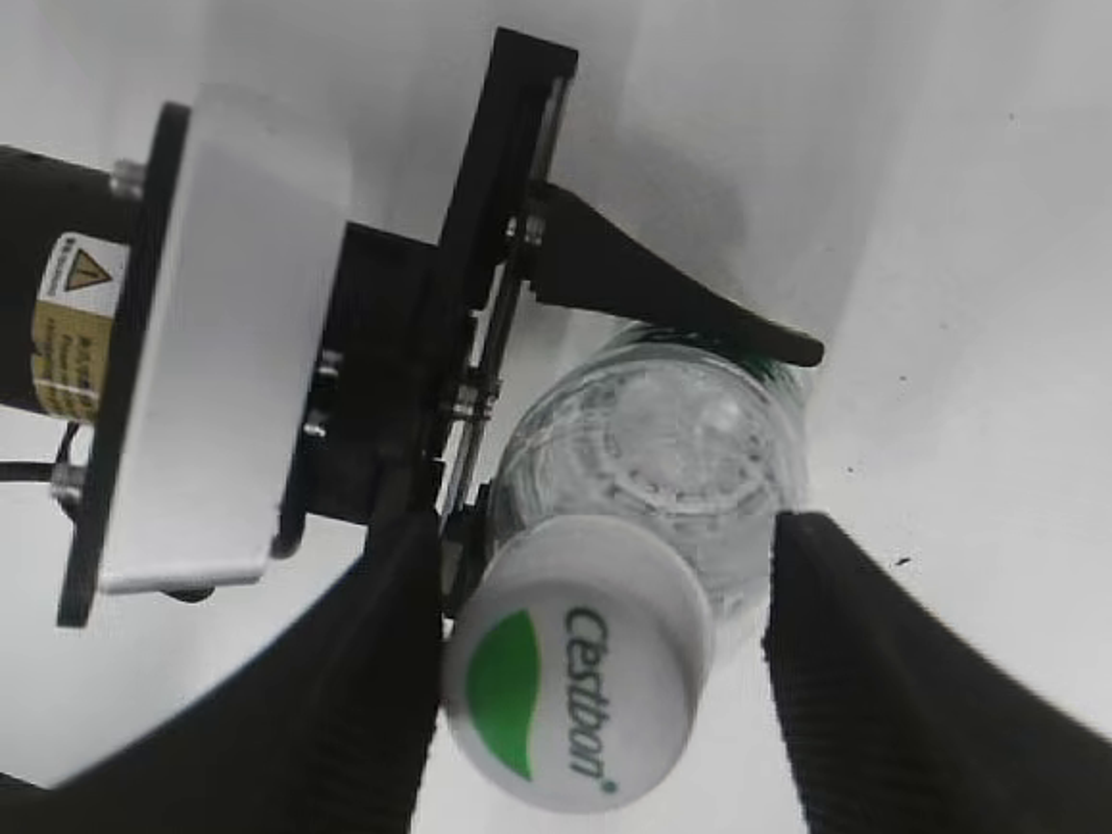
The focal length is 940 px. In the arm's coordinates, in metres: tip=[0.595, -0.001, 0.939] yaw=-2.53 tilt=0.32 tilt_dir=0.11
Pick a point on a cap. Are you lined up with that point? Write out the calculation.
Cap: pixel (598, 700)
Spot straight below the gripper: (610, 585)
Gap right in the picture ≈ 0.004 m
Gap up in the picture ≈ -0.004 m
Picture right, in the arm's axes = (cos(yaw), sin(yaw)) = (cos(-2.53), sin(-2.53)) = (-0.819, -0.574)
Picture up, in the arm's axes = (-sin(yaw), cos(yaw)) = (0.574, -0.819)
Move = gap right · picture right + gap up · picture up = 0.004 · (-0.819, -0.574) + (-0.004) · (0.574, -0.819) = (-0.006, 0.001) m
Goal = tip + move = (0.595, -0.001) + (-0.006, 0.001) = (0.589, 0.000) m
Length of the move = √((-0.006)² + 0.001²) = 0.006 m
Lined up (within 0.02 m)? 0.006 < 0.02, so yes
